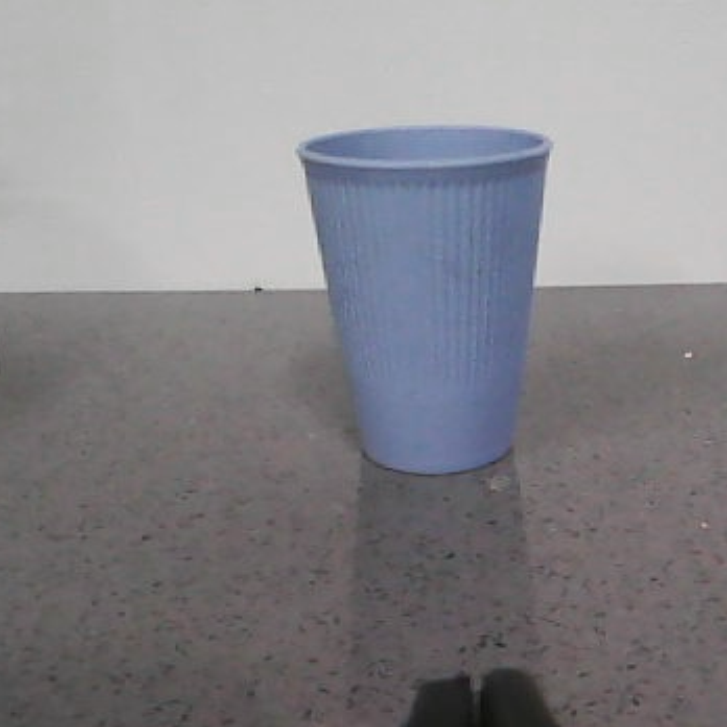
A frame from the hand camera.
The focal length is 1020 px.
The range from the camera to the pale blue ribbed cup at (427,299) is 311mm.
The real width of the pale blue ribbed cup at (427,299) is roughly 66mm.
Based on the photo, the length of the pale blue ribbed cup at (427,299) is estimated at 119mm.
